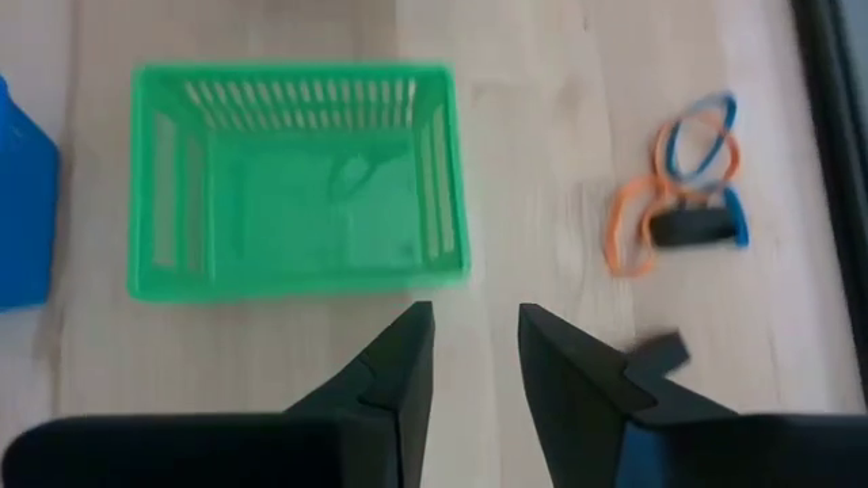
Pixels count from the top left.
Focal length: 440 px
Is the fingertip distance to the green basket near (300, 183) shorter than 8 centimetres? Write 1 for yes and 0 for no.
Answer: 0
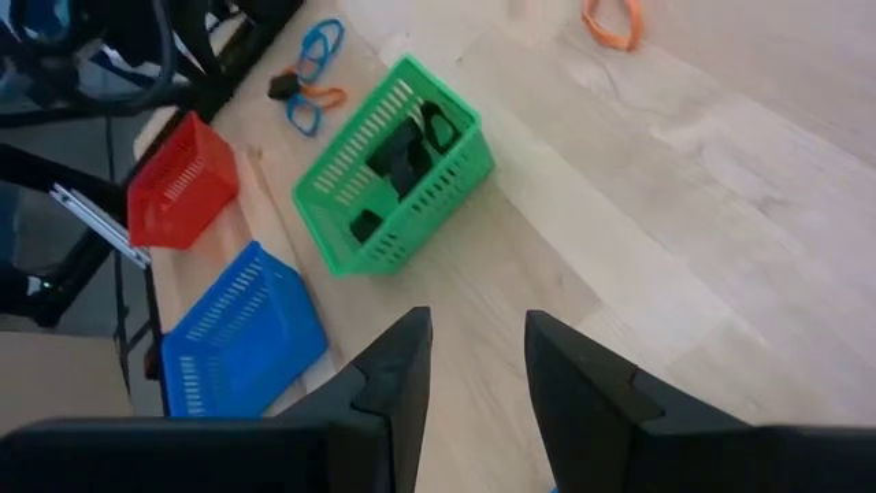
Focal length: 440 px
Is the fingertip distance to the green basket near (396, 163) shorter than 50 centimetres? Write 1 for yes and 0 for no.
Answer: 1
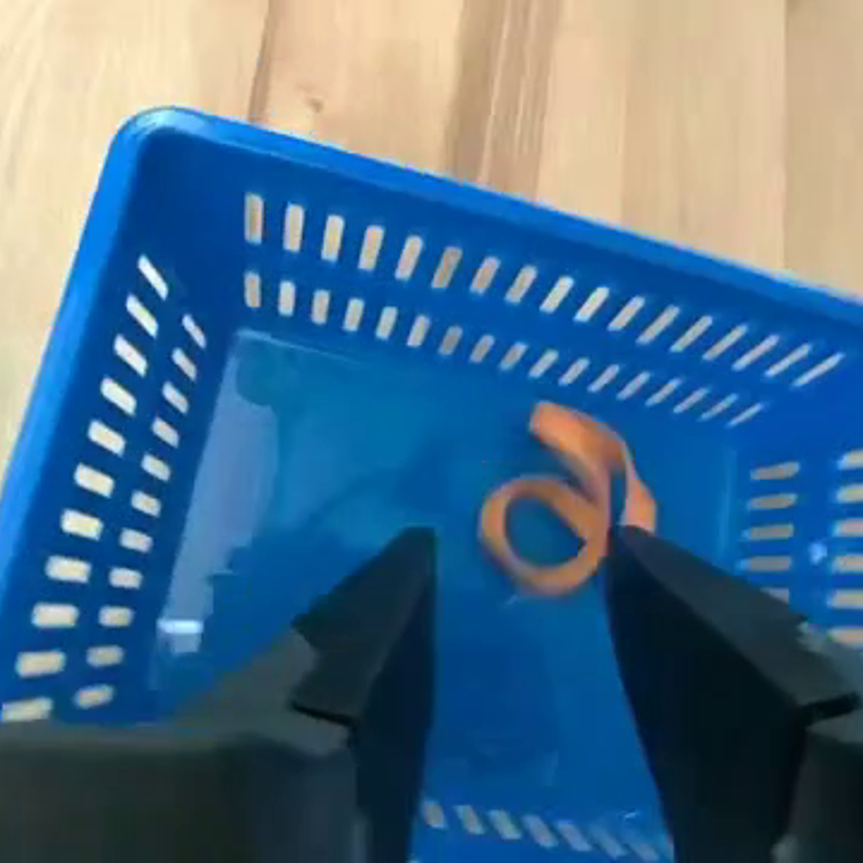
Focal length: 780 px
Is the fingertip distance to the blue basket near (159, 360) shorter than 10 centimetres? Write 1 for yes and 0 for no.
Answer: 1
